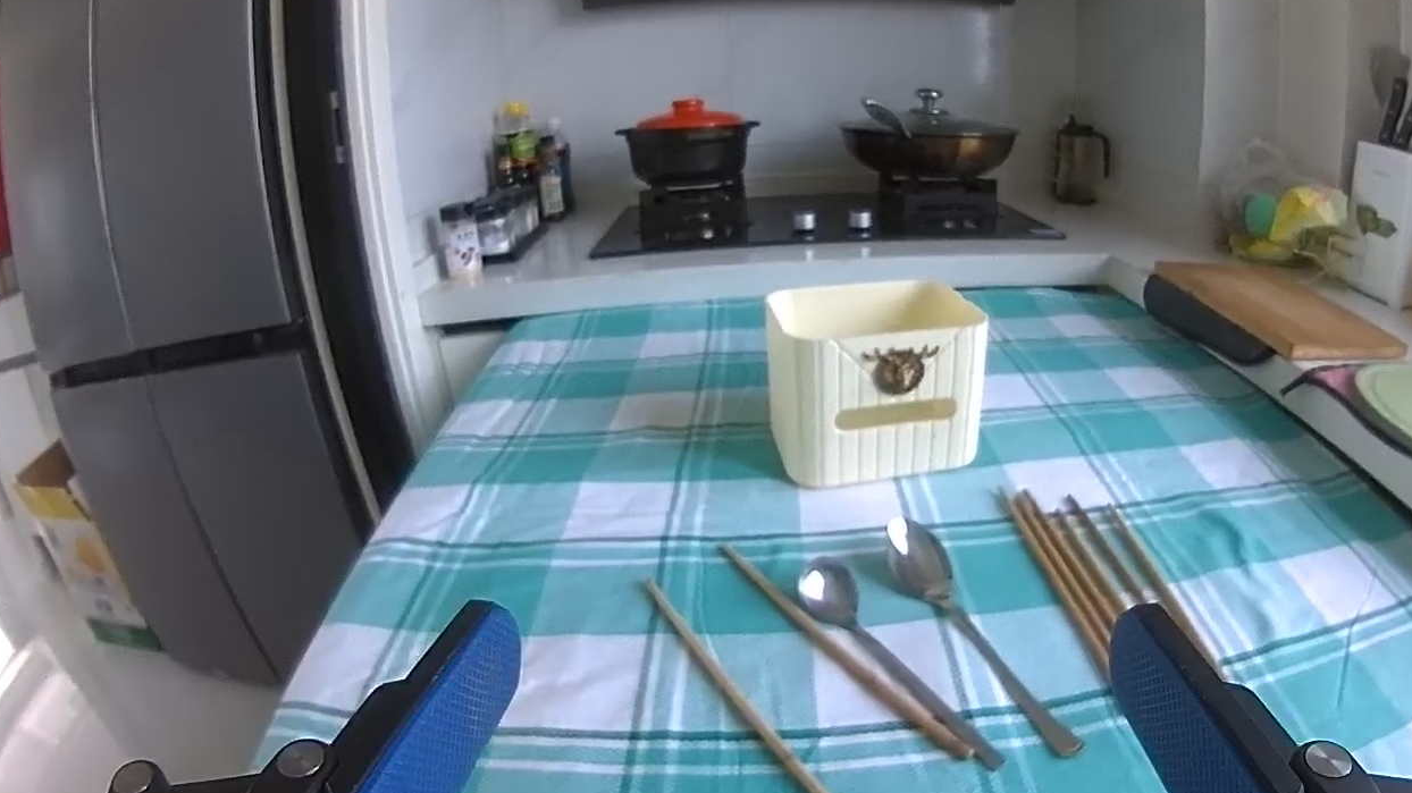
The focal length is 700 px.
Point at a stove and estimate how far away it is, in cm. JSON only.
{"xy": [689, 218], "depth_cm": 111.7}
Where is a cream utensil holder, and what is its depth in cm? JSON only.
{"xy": [872, 367], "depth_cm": 50.4}
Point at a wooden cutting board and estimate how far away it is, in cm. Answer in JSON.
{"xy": [1262, 300], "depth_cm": 73.1}
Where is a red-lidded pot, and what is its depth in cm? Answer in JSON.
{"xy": [689, 146], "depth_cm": 106.8}
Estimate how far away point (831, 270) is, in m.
0.94
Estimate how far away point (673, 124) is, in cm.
105.8
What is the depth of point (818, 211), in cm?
121.9
